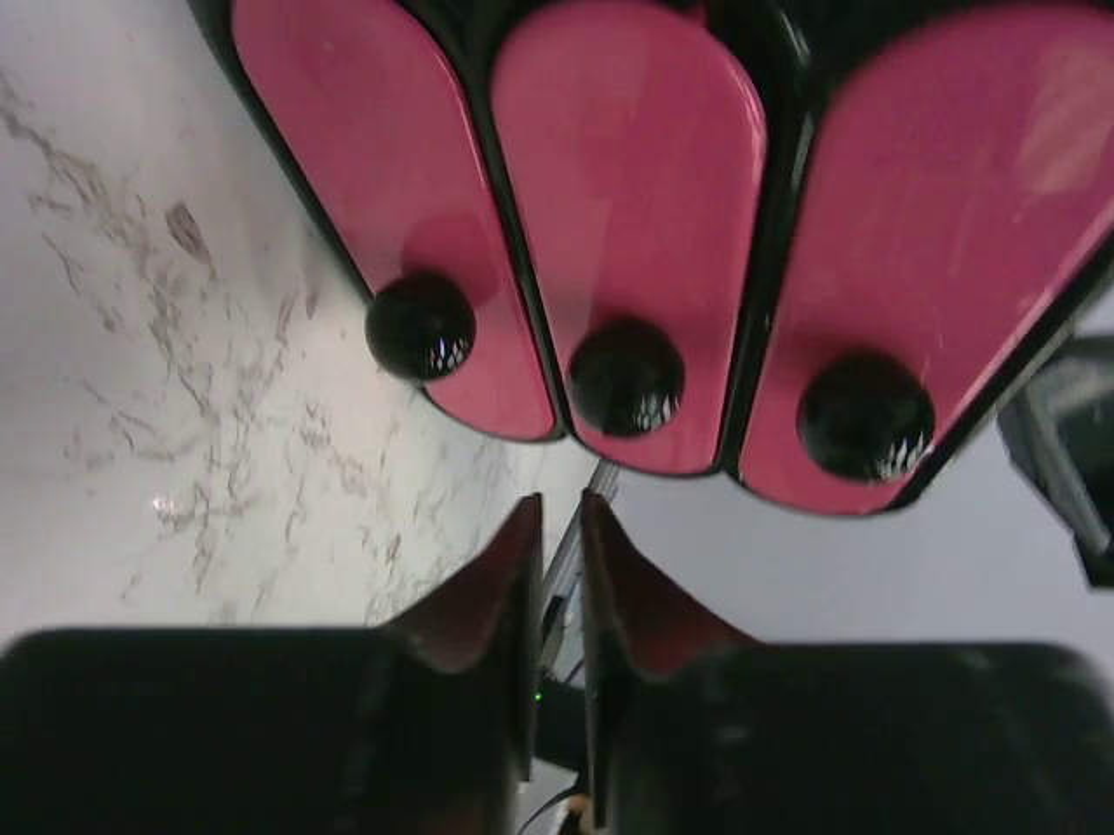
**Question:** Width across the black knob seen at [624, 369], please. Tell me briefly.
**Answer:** For the black knob seen at [624, 369], the width is 0.030 meters.

